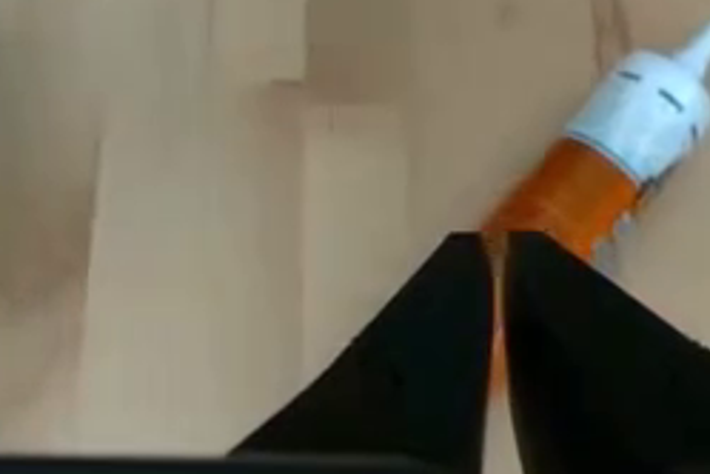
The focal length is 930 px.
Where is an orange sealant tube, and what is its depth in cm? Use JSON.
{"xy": [640, 124], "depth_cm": 39.7}
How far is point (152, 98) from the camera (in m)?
0.446
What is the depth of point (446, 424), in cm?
6.3
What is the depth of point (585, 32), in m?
0.471
